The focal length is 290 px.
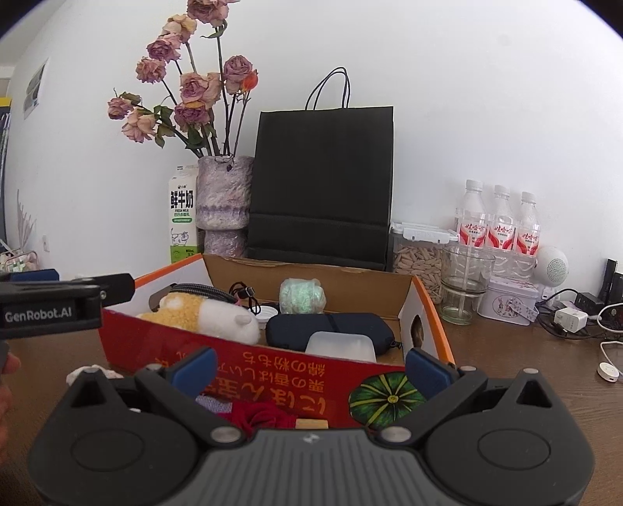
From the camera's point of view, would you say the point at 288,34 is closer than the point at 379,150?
No

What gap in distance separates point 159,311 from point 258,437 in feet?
0.874

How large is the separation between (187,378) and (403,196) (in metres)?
0.540

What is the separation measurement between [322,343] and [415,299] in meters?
0.148

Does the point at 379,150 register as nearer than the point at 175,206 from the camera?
Yes

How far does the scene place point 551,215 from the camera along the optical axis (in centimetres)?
44.3

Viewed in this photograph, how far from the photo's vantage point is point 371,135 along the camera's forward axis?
0.421 m

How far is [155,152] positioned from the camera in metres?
0.687

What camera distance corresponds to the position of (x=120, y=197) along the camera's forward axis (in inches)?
30.29

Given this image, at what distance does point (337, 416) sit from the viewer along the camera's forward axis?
0.202 meters

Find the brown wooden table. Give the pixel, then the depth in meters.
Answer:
(504, 347), 0.329 meters

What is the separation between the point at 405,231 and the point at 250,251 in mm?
285

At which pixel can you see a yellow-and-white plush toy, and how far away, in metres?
(203, 311), 0.291 metres

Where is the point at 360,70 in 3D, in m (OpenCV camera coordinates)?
(0.102, -0.444, 0.486)

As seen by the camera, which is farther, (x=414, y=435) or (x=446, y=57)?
(x=446, y=57)

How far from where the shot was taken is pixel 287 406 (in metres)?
0.209

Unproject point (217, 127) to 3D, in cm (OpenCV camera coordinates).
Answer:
(-20.5, -33.1, 53.8)

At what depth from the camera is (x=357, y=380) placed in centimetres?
18.7

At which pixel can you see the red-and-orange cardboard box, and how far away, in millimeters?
(273, 374), 199 millimeters

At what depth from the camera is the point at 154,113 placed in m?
0.463

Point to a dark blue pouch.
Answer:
(331, 329)
